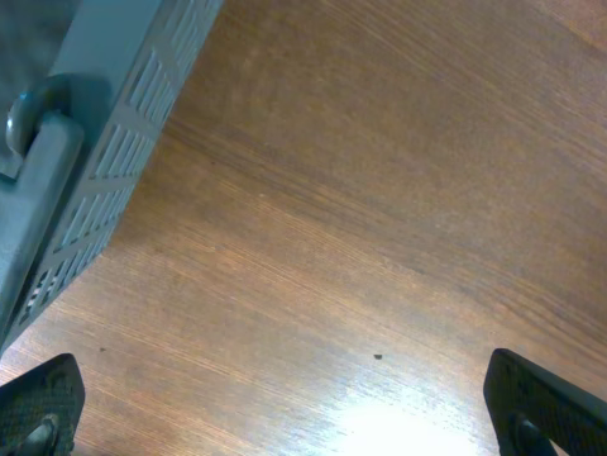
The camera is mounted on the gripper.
<question>Need depth of pixel (x=296, y=385) from the camera. In mm, please.</question>
<answer>399 mm.</answer>
<question>Report the depth value at pixel (x=536, y=120). In mm, please.</question>
<answer>408 mm.</answer>
<question>How far away from the viewer does pixel (x=299, y=400) sit, in mm?</question>
<answer>401 mm.</answer>
<question>In three-dimensional space, how far apart are pixel (x=536, y=120) and pixel (x=189, y=357), in mm?</question>
<answer>406 mm.</answer>
<question>Pixel (x=520, y=158) and pixel (x=159, y=127): which one is nearer to the camera?</question>
<answer>Pixel (x=159, y=127).</answer>
<question>I want to know how far pixel (x=189, y=357) is from the camera. In mm, please.</question>
<answer>381 mm.</answer>
<question>Camera distance of pixel (x=454, y=345), in mm?</question>
<answer>419 mm.</answer>
<question>What is the Euclidean distance between pixel (x=454, y=345) and pixel (x=520, y=158), in mm?</question>
<answer>196 mm.</answer>
